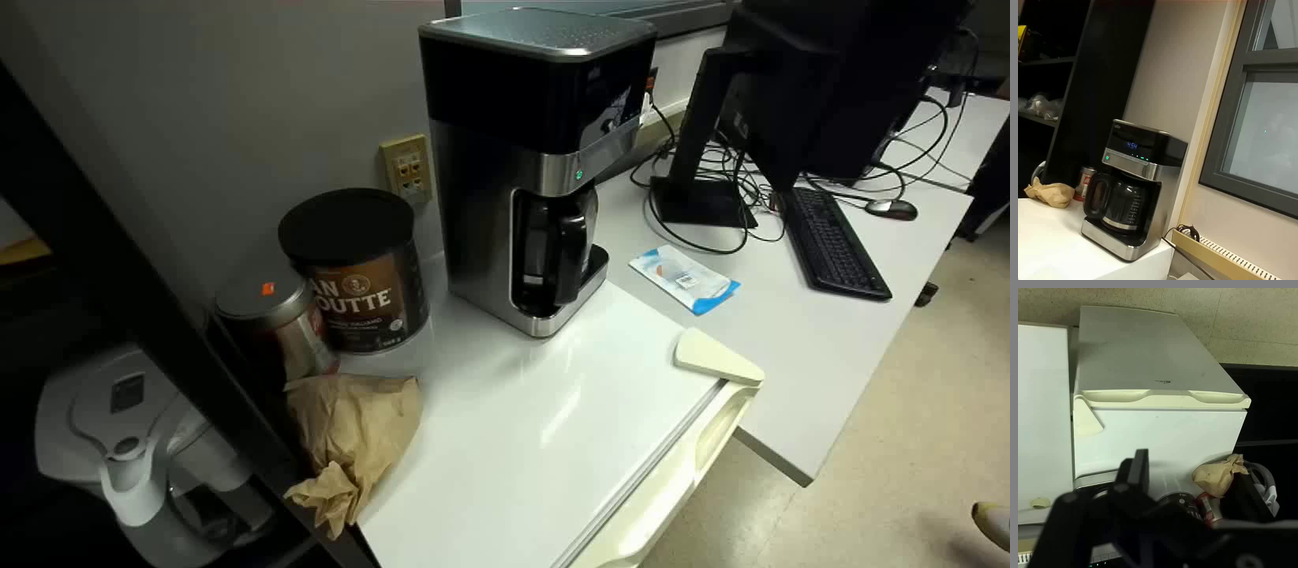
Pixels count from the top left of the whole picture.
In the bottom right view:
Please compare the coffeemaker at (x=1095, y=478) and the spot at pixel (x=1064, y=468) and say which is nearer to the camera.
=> The nearer one is the coffeemaker at (x=1095, y=478).
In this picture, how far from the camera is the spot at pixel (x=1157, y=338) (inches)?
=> Approximately 41 in.
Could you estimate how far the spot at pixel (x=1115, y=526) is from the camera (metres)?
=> Looks like 0.12 m.
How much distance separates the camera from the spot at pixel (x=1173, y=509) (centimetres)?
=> I'd say 10 cm.
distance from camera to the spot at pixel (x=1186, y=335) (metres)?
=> About 1.12 m from the camera.
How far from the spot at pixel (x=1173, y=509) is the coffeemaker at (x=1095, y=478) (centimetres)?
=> approx 77 cm
